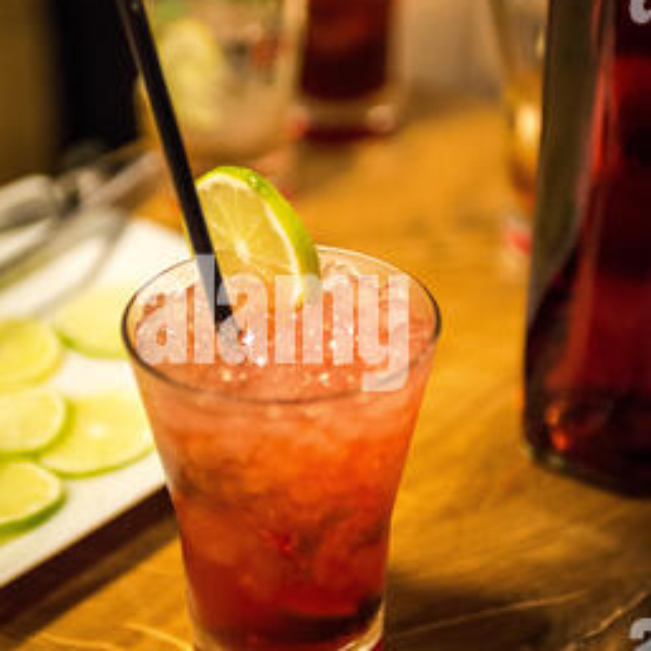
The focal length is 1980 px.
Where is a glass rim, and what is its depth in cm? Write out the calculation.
Pixel: (283, 399)
Edge pixels: (129, 354), (440, 334)
Span in pixels = √((440 - 129)² + (354 - 334)²) = 312 px
True span ≈ 8.1 cm
Distance from the camera = focal length × true span / span in pixels = 1980 × 8.1 / 312 = 51.4 cm
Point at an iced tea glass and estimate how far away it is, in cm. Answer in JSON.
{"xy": [286, 503], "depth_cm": 52.1}
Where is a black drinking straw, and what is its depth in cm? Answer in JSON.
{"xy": [134, 34], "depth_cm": 54.3}
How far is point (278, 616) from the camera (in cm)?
53.7
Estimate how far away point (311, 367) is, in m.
0.52
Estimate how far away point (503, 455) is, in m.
0.65
